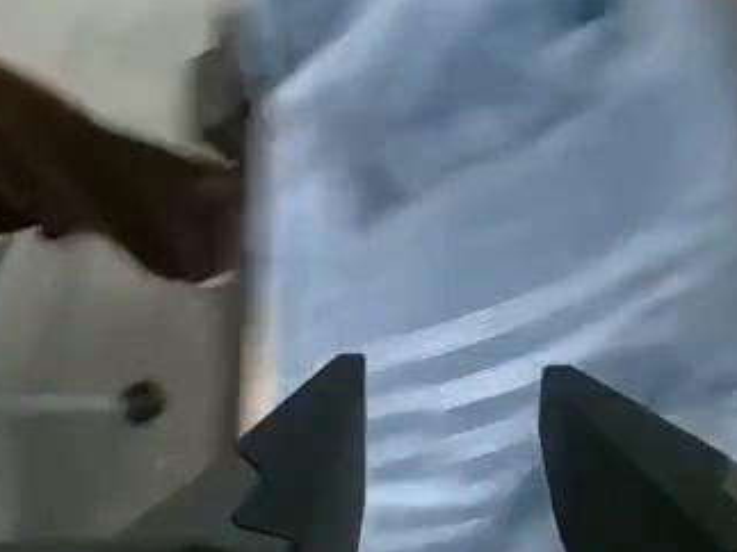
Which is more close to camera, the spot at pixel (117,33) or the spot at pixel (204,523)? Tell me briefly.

The spot at pixel (204,523), I think.

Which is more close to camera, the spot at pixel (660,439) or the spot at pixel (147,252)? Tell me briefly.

The spot at pixel (660,439), I think.

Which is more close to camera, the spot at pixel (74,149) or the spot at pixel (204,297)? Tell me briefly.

The spot at pixel (74,149), I think.

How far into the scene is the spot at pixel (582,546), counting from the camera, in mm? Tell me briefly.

89 mm.

